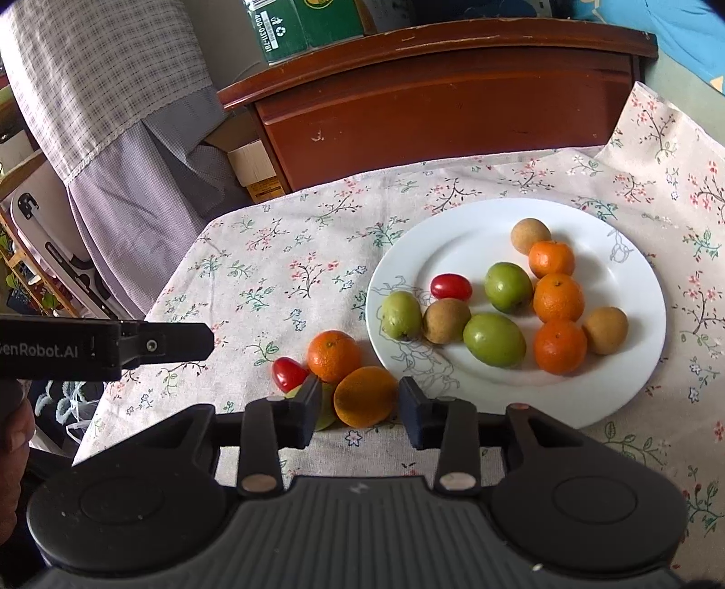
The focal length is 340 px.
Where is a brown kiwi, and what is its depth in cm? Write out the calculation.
Location: (447, 317)
Endpoints: (422, 321), (468, 321)
Size in the image = 468 - 422 = 46 px
Physical size ≈ 2.6 cm
Depth = focal length * physical size / size in the image = 340 * 2.6 / 46 = 19.2 cm
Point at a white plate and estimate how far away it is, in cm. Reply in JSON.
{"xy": [466, 238], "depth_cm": 25.5}
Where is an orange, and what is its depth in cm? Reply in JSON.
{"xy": [560, 342], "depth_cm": 14.6}
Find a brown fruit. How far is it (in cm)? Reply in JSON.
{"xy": [607, 325], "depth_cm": 14.3}
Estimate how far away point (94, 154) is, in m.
0.406
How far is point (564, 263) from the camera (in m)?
0.181
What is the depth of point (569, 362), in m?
0.144
